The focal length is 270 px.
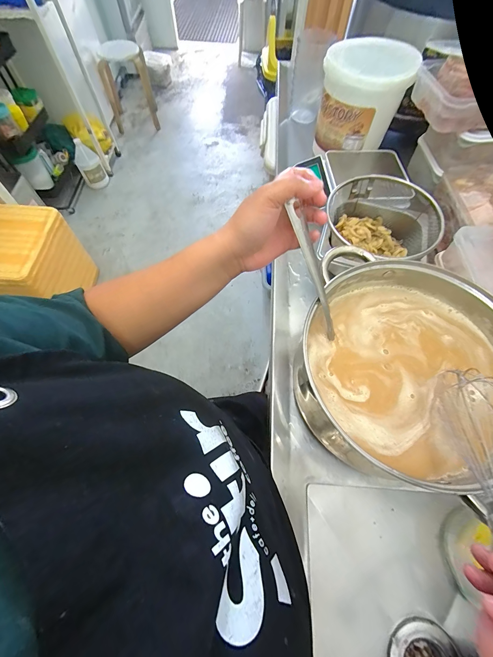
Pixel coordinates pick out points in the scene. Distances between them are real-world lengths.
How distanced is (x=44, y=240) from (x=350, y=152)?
1.159m

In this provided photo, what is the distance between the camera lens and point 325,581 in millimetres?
467

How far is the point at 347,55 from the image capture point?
51.8cm

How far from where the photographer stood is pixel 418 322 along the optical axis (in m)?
0.357

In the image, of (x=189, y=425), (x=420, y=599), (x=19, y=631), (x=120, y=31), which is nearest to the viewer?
(x=19, y=631)

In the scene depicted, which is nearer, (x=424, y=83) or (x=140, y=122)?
(x=424, y=83)

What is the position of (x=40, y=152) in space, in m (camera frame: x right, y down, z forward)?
(-1.102, -0.940, 1.467)

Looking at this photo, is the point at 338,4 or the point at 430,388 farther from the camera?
the point at 338,4

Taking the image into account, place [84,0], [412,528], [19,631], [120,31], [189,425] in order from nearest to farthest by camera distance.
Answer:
[19,631]
[189,425]
[412,528]
[84,0]
[120,31]

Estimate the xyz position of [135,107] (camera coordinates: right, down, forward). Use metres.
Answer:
(-0.788, -1.575, 1.954)

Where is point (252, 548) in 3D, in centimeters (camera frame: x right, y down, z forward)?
(0.4, 14.9, 18.5)

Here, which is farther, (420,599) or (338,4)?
(338,4)

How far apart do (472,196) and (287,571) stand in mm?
582

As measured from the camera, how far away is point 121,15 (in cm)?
182.9

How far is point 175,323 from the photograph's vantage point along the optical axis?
0.327 meters

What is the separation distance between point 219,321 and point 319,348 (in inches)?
42.38

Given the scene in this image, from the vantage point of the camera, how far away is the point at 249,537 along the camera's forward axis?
0.624 feet

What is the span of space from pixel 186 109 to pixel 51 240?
1604mm

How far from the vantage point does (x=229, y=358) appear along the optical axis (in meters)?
1.316

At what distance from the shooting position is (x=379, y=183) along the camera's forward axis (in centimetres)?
47.1

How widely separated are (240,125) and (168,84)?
0.772 metres

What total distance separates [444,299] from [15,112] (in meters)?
1.844

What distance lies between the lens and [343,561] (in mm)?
475
